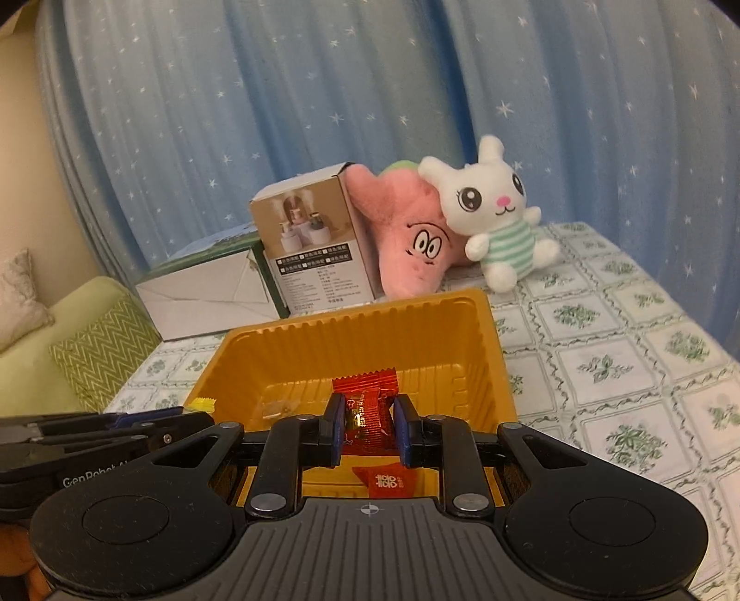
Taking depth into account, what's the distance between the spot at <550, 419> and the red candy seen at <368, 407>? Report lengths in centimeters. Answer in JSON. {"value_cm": 18.2}
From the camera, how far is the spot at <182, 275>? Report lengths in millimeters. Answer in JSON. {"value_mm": 482}
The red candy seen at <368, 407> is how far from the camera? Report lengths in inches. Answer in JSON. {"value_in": 5.4}
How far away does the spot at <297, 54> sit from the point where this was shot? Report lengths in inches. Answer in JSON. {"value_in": 21.5}
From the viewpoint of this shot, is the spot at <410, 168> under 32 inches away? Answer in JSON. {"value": true}
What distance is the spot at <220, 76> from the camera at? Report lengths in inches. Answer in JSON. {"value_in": 24.3}
